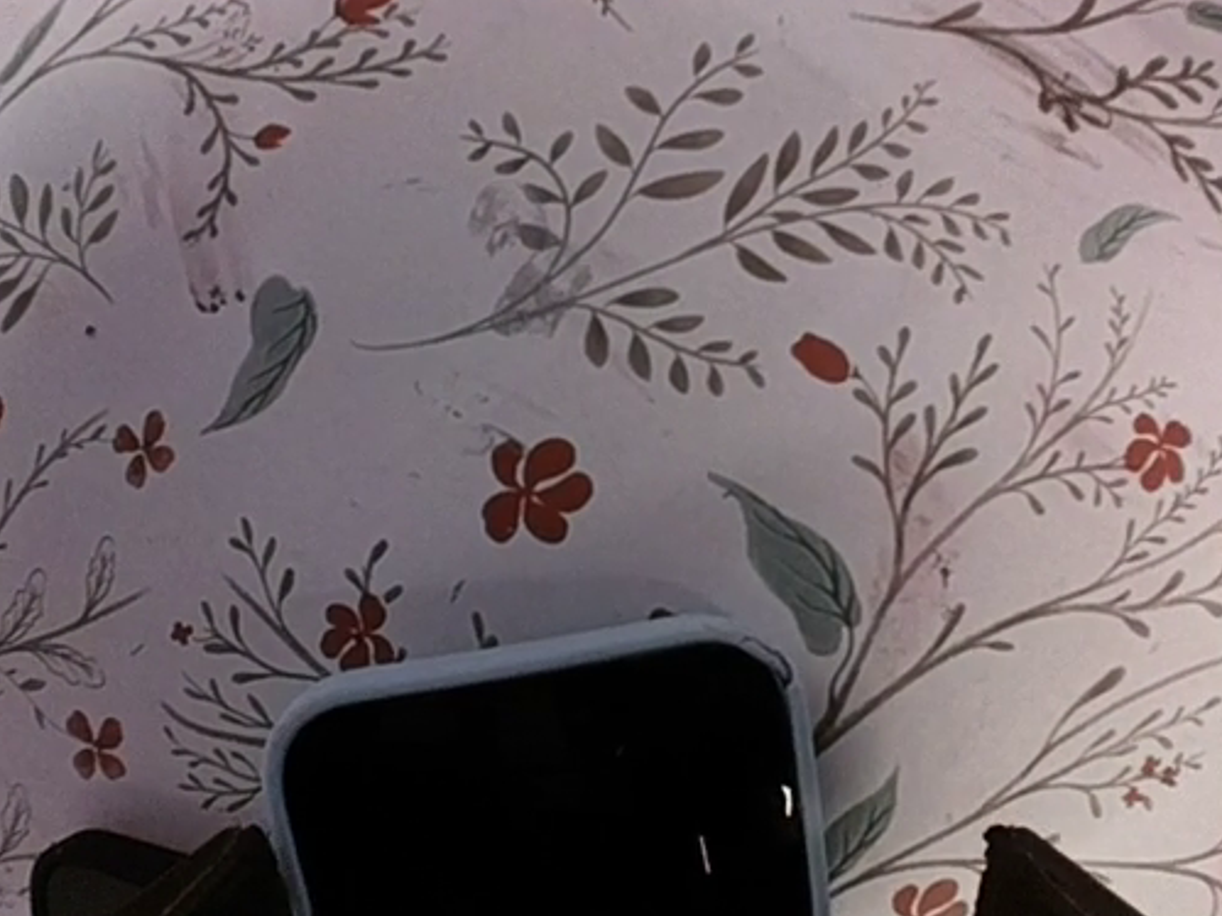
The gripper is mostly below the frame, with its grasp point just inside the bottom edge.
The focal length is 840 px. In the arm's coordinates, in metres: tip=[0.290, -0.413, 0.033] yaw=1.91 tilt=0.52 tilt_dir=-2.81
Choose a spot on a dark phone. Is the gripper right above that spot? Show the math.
Dark phone: at (576, 838)
Spot straight below the gripper: (624, 855)
Gap right in the picture ≈ -0.006 m
Gap up in the picture ≈ 0.003 m
Picture right, in the arm's axes = (cos(yaw), sin(yaw)) = (cos(1.91), sin(1.91)) = (-0.333, 0.943)
Picture up, in the arm's axes = (-sin(yaw), cos(yaw)) = (-0.943, -0.333)
Move = gap right × picture right + gap up × picture up = -0.006 × (-0.333, 0.943) + 0.003 × (-0.943, -0.333) = (-0.001, -0.007) m
Goal = tip + move = (0.290, -0.413) + (-0.001, -0.007) = (0.289, -0.420) m
Length of the move = √((-0.001)² + (-0.007)²) = 0.007 m
Lined up (within 0.02 m)? 0.007 < 0.02, so yes
